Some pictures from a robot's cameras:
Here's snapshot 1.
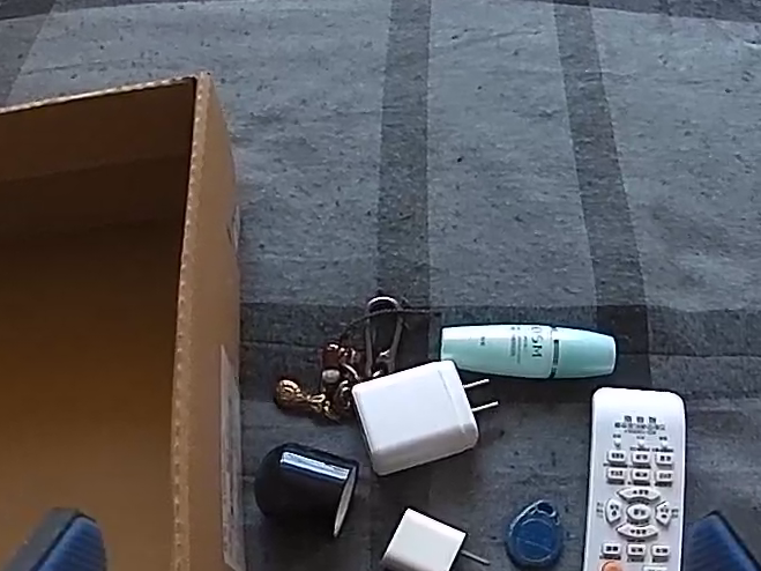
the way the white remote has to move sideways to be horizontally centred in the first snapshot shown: left.
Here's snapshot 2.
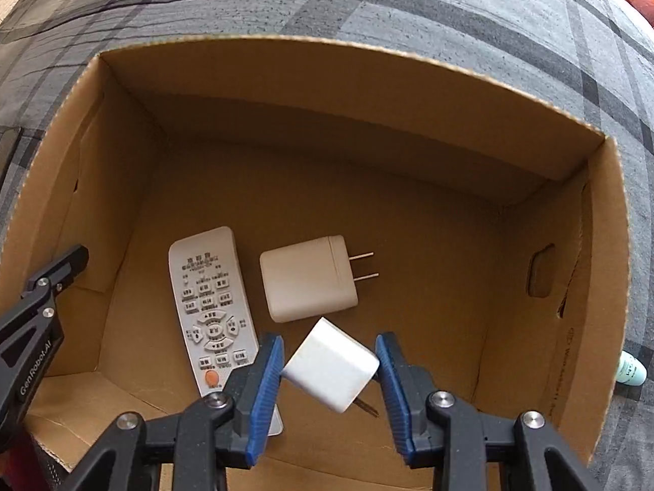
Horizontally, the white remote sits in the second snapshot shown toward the left.
